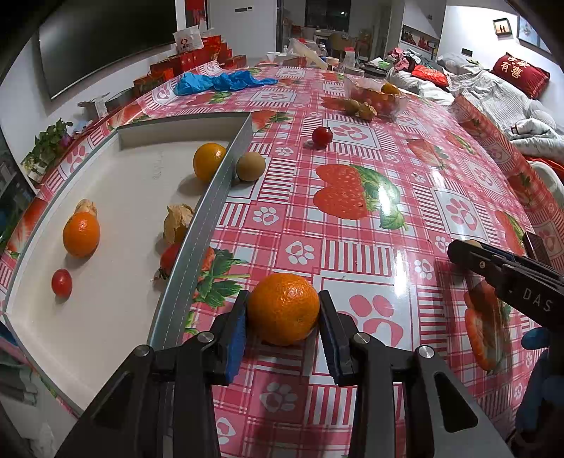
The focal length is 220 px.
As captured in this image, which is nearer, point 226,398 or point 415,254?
point 226,398

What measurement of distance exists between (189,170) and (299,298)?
0.564 ft

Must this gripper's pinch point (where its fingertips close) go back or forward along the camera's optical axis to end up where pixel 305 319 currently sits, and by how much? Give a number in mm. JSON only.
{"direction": "back", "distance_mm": 33}

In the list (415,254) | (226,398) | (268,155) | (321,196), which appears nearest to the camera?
(226,398)

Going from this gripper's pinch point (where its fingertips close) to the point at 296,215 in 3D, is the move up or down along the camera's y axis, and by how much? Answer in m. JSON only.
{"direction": "up", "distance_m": 0.055}

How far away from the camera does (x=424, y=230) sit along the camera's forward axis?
165mm

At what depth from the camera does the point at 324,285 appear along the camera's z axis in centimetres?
13.6

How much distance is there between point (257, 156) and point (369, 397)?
0.181m

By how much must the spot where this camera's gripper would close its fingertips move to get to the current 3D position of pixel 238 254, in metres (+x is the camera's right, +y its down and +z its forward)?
(-0.031, -0.026, 0.017)

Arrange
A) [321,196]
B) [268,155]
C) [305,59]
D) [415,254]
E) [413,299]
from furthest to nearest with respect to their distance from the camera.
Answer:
[305,59] → [268,155] → [321,196] → [415,254] → [413,299]

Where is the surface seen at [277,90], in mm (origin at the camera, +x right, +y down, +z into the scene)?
(-14, -301, 360)

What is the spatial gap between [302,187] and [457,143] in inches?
15.05

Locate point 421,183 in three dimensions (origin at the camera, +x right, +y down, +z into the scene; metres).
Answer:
(0.155, -0.066, 0.205)

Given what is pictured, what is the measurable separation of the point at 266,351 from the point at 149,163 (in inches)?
9.06

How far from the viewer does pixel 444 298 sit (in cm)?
12.9

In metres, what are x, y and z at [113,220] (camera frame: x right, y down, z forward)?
(-0.159, -0.019, 0.157)

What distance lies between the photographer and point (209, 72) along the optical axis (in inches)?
18.16

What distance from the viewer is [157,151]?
22.1 centimetres

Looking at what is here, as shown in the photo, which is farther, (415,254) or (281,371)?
(415,254)

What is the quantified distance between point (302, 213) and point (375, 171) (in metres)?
0.106

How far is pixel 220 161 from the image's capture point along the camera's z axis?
0.164 metres

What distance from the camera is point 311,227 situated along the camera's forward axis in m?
0.163

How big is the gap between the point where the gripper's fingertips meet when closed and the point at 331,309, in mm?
38

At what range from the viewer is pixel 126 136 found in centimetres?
22.5

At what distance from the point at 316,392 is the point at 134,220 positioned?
19.0cm

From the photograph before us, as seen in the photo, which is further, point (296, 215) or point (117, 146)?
point (117, 146)

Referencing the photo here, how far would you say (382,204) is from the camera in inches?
7.08
